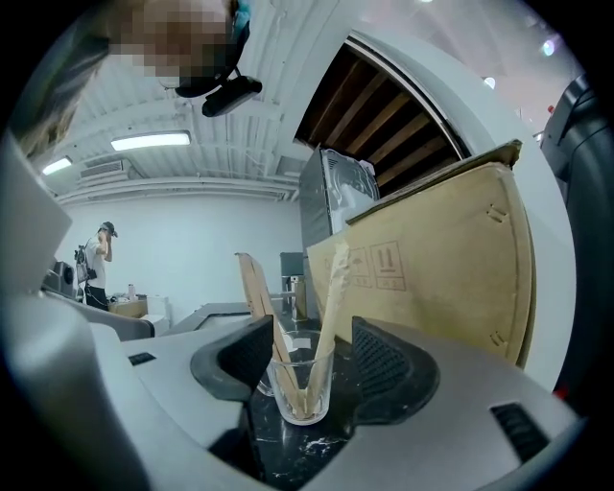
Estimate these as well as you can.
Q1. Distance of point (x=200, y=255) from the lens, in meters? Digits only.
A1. 2.11

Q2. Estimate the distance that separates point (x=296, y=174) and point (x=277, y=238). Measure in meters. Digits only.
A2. 1.22

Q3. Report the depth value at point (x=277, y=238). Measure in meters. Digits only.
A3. 2.72

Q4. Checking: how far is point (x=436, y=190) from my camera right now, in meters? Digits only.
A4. 0.12

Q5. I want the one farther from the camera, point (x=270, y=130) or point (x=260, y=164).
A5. point (x=260, y=164)

